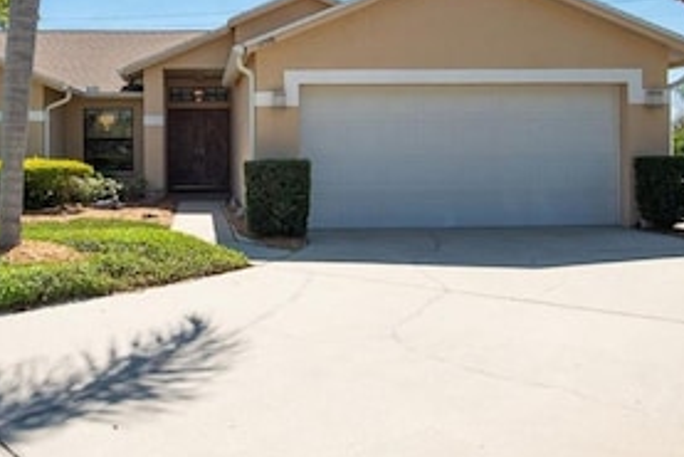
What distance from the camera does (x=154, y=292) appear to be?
734cm

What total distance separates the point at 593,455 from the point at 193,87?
15.4 metres

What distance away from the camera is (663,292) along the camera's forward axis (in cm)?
803

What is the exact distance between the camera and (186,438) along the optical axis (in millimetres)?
3968

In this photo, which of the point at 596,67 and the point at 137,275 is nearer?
the point at 137,275

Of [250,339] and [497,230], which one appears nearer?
[250,339]

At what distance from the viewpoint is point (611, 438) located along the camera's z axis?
14.0ft

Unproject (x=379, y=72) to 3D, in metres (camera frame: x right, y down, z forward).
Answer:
(0.56, -2.61, 11.85)

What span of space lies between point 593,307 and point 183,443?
4.69m

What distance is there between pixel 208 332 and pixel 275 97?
20.7ft

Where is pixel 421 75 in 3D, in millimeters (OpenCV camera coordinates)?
(1247, -2579, 11966)

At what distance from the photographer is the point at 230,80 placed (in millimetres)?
15895

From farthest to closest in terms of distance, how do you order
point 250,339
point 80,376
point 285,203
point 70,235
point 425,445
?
point 285,203 > point 70,235 > point 250,339 > point 80,376 > point 425,445

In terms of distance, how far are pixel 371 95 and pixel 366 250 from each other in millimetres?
3125

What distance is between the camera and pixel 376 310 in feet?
22.9

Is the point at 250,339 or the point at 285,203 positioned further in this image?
the point at 285,203

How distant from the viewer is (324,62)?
11.7m

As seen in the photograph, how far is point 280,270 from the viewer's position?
875cm

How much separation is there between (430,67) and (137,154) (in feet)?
32.3

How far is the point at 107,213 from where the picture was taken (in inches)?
544

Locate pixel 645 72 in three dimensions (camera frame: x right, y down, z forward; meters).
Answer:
(4.97, -2.68, 12.67)

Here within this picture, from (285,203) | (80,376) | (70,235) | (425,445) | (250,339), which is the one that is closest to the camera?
(425,445)

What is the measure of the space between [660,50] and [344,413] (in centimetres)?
1064
